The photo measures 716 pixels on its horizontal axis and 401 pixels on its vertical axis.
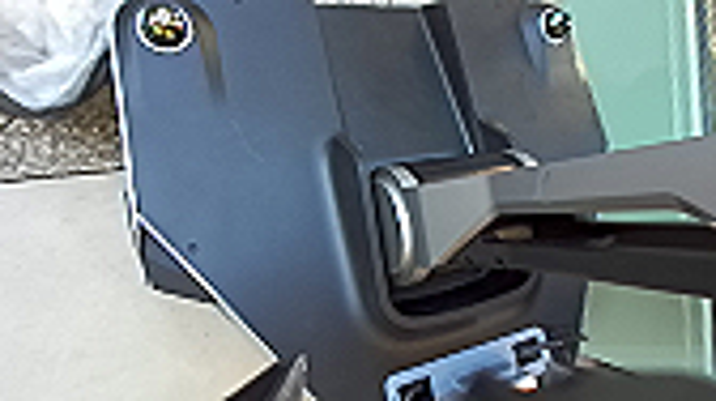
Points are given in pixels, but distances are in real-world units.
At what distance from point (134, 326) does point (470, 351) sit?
0.550 metres

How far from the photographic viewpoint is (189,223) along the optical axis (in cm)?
38.5

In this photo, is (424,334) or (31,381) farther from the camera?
(31,381)

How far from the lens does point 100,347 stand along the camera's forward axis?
0.636m

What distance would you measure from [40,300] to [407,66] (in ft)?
2.200

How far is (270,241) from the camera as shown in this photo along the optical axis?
0.404 meters

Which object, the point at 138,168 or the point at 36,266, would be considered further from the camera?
the point at 36,266

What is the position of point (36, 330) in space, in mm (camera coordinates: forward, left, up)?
(608, 507, -205)

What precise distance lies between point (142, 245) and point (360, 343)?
0.244 metres

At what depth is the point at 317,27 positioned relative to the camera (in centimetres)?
46.4

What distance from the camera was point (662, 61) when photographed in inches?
25.69

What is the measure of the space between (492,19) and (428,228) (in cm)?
36.8

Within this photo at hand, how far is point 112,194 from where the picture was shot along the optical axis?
65.2 cm

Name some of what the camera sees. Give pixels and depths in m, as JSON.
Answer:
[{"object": "smooth light strip", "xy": [70, 270], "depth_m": 0.624}, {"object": "whitish plastic trash bag", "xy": [53, 44], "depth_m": 0.494}]

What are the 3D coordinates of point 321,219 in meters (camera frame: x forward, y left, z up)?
(0.420, 0.039, -0.021)

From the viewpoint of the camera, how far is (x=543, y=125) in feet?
1.817

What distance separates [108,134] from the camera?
649 mm
